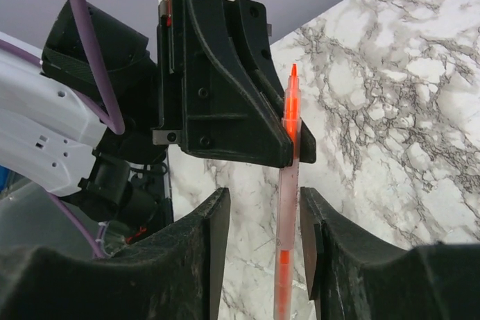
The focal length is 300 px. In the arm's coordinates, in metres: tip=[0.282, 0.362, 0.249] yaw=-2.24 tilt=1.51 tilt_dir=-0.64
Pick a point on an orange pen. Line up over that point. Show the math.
Orange pen: at (290, 121)
Spot straight below the gripper: (357, 287)
Gap right in the picture ≈ 0.021 m (measured in the arm's xy plane; from this camera angle, the point appears left of the landing spot)
Gap up in the picture ≈ 0.025 m
Picture right, in the arm's axes = (cos(yaw), sin(yaw)) = (cos(-2.24), sin(-2.24)) = (-0.620, -0.784)
Picture up, in the arm's axes = (-sin(yaw), cos(yaw)) = (0.784, -0.620)
Move = gap right × picture right + gap up × picture up = 0.021 × (-0.620, -0.784) + 0.025 × (0.784, -0.620) = (0.007, -0.032) m
New position = tip + move = (0.282, 0.362) + (0.007, -0.032) = (0.289, 0.330) m
Distance to move = √(0.007² + (-0.032)²) = 0.033 m
Lined up before the move (within 0.02 m)? 0.033 ≥ 0.02, so no
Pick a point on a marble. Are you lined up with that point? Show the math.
Marble: at (435, 63)
Spot straight below the gripper: (357, 287)
Gap right in the picture ≈ 0.162 m
Gap up in the picture ≈ 0.282 m
Picture right, in the arm's axes = (cos(yaw), sin(yaw)) = (cos(-2.24), sin(-2.24)) = (-0.620, -0.784)
Picture up, in the arm's axes = (-sin(yaw), cos(yaw)) = (0.784, -0.620)
Move = gap right × picture right + gap up × picture up = 0.162 × (-0.620, -0.784) + 0.282 × (0.784, -0.620) = (0.121, -0.302) m
New position = tip + move = (0.282, 0.362) + (0.121, -0.302) = (0.403, 0.060) m
Distance to move = √(0.121² + (-0.302)²) = 0.325 m
Lined up (within 0.02 m)? 0.325 ≥ 0.02, so no
